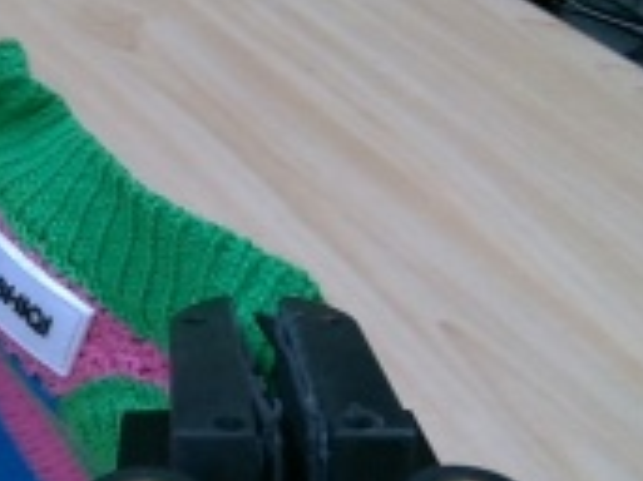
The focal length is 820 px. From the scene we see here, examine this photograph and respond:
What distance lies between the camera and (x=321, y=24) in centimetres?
37.5

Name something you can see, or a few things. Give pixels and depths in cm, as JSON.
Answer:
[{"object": "white label", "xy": [16, 283], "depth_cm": 13.2}, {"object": "green rib", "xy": [110, 212], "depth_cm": 13.4}]

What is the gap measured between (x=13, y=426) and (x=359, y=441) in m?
0.148

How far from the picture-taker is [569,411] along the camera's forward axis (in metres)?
0.244

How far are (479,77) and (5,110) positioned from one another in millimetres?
248

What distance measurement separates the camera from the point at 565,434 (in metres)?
0.238

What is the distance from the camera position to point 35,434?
0.196 m

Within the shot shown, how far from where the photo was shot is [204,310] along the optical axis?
4.30 inches

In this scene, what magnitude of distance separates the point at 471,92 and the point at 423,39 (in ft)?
0.130

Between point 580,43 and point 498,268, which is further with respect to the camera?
point 580,43

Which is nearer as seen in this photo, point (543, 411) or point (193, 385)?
point (193, 385)

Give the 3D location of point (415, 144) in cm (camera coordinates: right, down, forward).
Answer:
(3.4, -3.5, 32.2)

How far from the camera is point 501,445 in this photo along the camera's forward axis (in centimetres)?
23.1

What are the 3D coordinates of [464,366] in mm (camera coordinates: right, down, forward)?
(41, 38, 249)

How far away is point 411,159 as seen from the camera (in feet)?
1.036

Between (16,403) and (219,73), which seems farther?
(219,73)

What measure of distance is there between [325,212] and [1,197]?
0.509 feet

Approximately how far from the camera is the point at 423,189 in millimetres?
305
